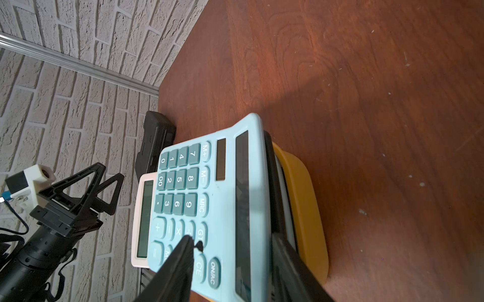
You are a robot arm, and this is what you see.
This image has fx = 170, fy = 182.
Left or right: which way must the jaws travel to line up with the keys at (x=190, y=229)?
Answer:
The answer is left.
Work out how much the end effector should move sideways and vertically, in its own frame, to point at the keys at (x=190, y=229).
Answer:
Go 3.4 centimetres left and 2.2 centimetres down.
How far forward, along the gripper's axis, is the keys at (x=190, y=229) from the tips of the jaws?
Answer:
2.8 centimetres forward.
